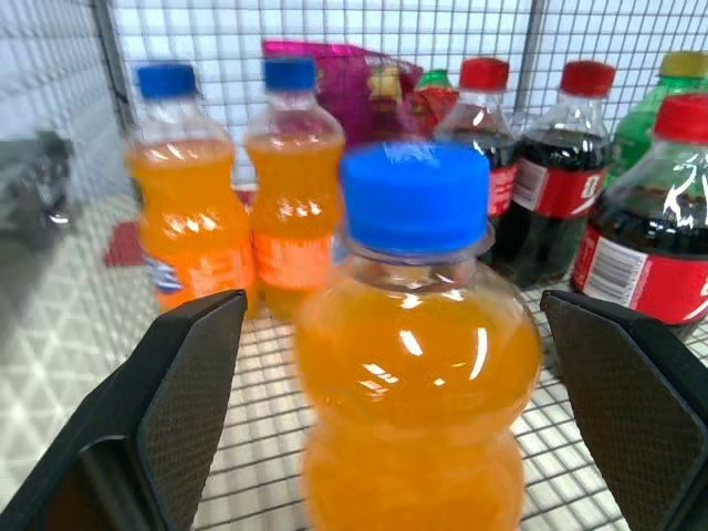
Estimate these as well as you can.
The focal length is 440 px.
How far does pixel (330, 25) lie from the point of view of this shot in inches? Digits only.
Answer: 25.0
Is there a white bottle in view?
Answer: nope
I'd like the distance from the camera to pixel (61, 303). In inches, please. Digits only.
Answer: 12.3
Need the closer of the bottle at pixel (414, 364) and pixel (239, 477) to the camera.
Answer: bottle at pixel (414, 364)
